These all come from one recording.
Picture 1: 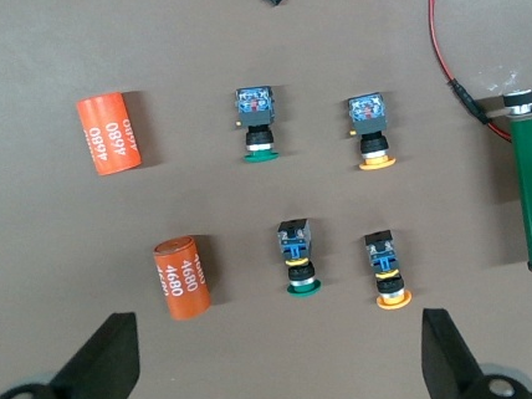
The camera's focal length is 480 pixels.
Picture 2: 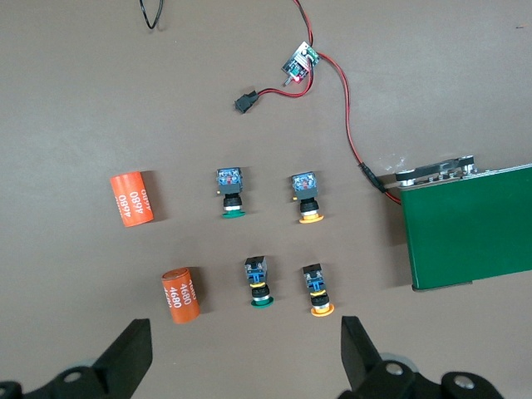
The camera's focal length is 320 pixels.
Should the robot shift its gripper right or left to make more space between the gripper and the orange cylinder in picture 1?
Right.
